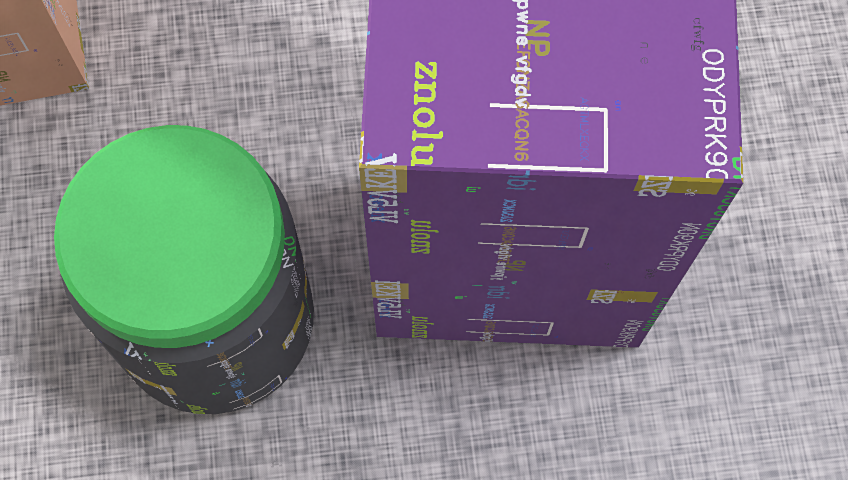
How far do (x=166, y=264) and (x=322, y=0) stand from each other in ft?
0.598

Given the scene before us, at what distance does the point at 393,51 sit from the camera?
0.348m

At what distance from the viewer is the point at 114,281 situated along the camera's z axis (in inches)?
15.56

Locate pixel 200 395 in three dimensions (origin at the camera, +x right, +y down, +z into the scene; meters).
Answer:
(-0.075, 0.052, 0.452)

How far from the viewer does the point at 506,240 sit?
0.387 m

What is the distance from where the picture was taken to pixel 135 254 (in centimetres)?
39.8

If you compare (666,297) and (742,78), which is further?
(742,78)

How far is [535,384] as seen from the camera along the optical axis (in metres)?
0.492

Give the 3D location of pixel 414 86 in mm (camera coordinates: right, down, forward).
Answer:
(-2, -39, 345)

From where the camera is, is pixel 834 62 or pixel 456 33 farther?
pixel 834 62

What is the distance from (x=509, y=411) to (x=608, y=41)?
0.594 feet

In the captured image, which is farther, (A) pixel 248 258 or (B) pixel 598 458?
(B) pixel 598 458

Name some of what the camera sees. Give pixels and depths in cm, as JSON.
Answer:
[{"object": "box", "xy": [543, 163], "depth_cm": 33.8}]

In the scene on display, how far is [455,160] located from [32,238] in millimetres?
232

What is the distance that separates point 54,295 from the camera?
0.502 m

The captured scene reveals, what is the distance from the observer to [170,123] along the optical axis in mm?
525

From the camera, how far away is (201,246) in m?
0.399

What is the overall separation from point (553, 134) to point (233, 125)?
0.214m
